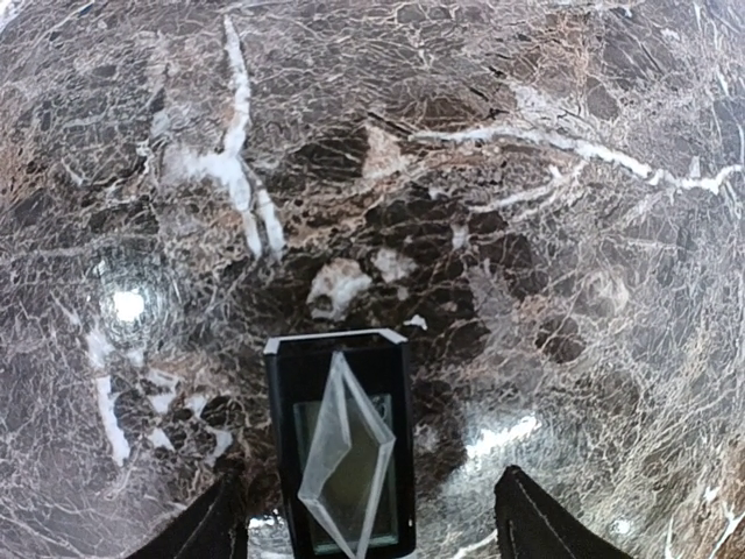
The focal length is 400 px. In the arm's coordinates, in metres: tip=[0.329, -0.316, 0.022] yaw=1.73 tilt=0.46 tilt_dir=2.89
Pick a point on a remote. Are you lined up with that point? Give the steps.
Remote: at (340, 447)
Going straight down, the gripper lands at: (366, 477)
Error right in the picture ≈ -0.008 m
Error up in the picture ≈ 0.018 m
Picture right, in the arm's axes = (cos(yaw), sin(yaw)) = (cos(1.73), sin(1.73)) = (-0.159, 0.987)
Picture up, in the arm's axes = (-sin(yaw), cos(yaw)) = (-0.987, -0.159)
Move = error right * picture right + error up * picture up = -0.008 * (-0.159, 0.987) + 0.018 * (-0.987, -0.159) = (-0.016, -0.011) m
Target = tip + move = (0.329, -0.316) + (-0.016, -0.011) = (0.313, -0.327) m
Distance to move = sqrt((-0.016)^2 + (-0.011)^2) = 0.019 m
Lined up (within 0.02 m)? 0.019 < 0.02, so yes
